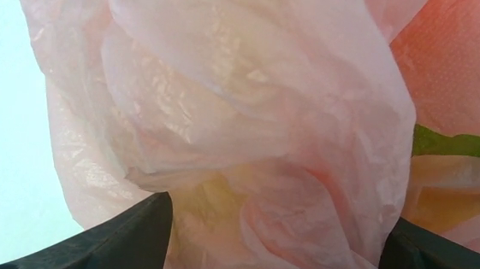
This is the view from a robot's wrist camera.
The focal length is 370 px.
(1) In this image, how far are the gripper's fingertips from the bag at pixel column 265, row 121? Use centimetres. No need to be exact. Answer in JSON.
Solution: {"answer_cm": 6}
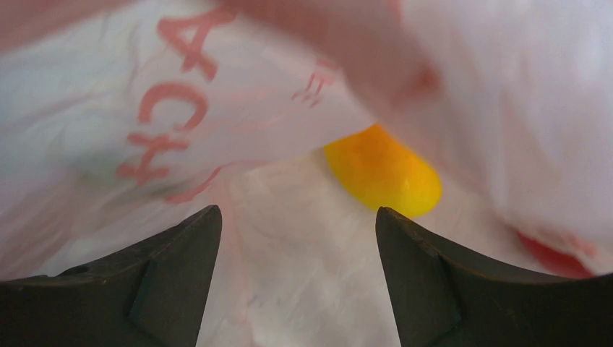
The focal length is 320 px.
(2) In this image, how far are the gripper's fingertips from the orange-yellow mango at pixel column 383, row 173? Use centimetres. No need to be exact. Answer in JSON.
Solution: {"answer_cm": 6}
